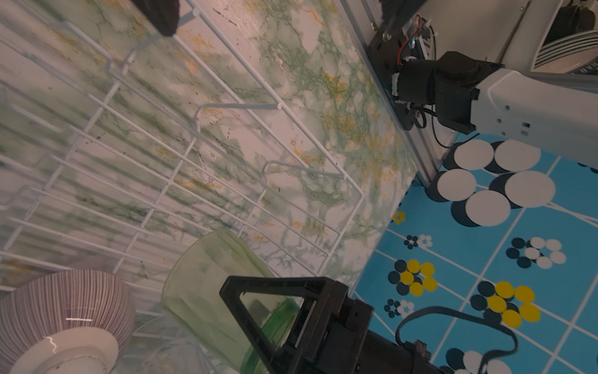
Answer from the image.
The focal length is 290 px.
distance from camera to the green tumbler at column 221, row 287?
~0.220 meters.
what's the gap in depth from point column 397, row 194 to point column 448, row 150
~0.100 meters.
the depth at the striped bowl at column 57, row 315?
~0.205 meters.
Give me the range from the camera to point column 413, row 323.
~0.626 meters.
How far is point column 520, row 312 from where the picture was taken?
~0.545 meters.
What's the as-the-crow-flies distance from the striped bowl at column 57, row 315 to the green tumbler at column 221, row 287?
~0.122 meters.
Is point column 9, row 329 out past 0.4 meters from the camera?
No.
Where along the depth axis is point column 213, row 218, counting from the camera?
~0.346 meters.
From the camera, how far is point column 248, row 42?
~0.305 meters.
